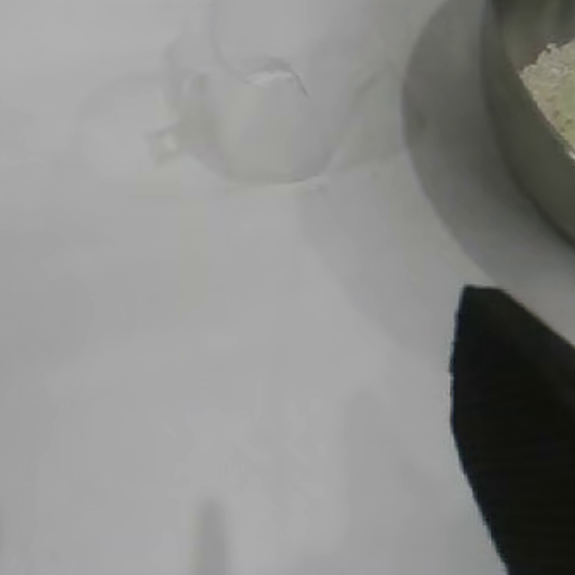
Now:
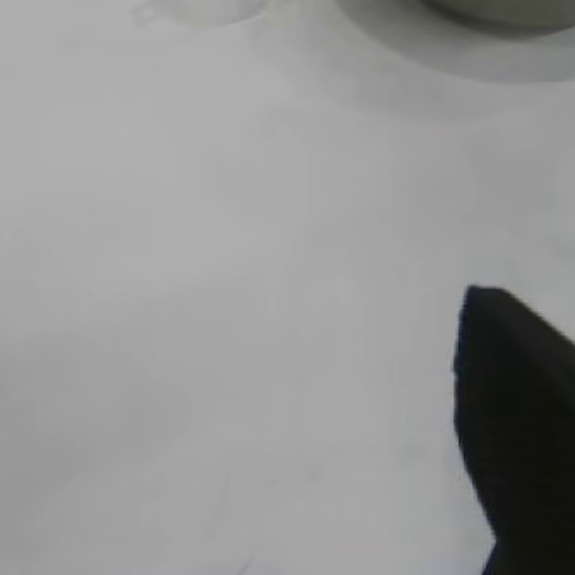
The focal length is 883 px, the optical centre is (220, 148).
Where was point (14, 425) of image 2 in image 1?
out of view
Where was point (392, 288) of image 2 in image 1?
out of view
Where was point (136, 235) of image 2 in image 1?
[101, 501]
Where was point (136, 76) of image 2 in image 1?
[142, 241]
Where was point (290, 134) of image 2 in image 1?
[331, 376]
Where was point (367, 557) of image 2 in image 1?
out of view
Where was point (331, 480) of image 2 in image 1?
out of view
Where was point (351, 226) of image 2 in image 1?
[394, 547]
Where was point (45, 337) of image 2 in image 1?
out of view
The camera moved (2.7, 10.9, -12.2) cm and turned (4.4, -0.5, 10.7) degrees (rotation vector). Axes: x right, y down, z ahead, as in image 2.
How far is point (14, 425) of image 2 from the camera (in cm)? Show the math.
In image 1: out of view, so can't triangulate
Depth by eye ≈ 36.9 cm
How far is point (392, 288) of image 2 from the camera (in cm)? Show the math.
In image 1: out of view, so can't triangulate
Depth by eye ≈ 39.6 cm
